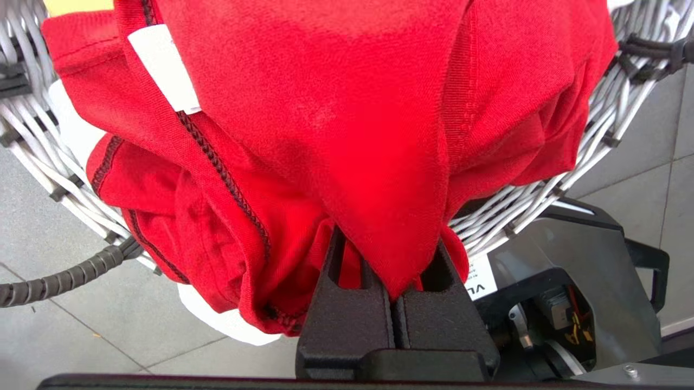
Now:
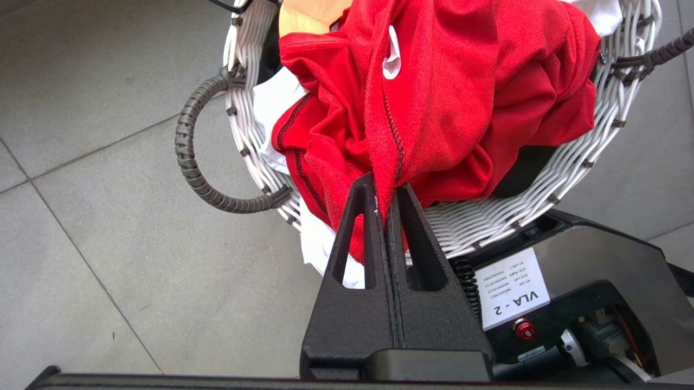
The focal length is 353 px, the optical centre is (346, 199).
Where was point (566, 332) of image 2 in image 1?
[514, 306]
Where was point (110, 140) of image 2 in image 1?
out of view
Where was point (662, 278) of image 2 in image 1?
[615, 257]
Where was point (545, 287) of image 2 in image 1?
[493, 279]
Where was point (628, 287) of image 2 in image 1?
[580, 271]
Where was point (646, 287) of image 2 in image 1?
[597, 269]
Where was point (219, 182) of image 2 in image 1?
hidden
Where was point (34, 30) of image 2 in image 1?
out of view
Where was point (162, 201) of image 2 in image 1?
hidden
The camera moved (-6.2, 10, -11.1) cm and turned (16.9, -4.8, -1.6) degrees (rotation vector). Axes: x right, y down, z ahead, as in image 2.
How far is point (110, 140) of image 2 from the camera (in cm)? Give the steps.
Same point in image 1: out of view, so can't triangulate
Estimated depth ≈ 62.8 cm
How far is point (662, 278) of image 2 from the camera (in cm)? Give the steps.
Same point in image 1: (615, 257)
Lens distortion: small
Corrected for the turn = (615, 257) rotated by (-16.9, 4.8, 1.6) degrees = (695, 392)
Shift in y = 392 - 278 = 114 px
Pixels from centre = 392 - 199 = 193 px
Depth = (focal length * move down - pixels from centre * move ahead) / shift = (353 * 10 - 193 * (-11.1)) / 114 = (3530 - (-2142.3)) / 114 = 5672.3 / 114 = 49.8 cm
